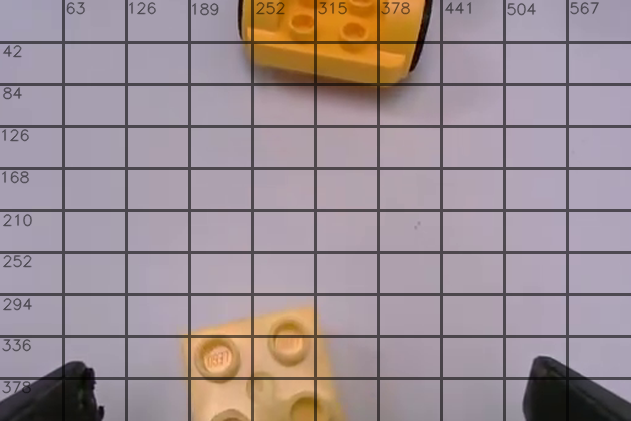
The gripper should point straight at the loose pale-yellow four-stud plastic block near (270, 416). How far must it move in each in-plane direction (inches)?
0.3 inches left and 0.4 inches down
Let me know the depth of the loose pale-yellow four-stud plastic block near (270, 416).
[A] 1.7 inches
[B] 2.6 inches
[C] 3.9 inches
[C] 3.9 inches
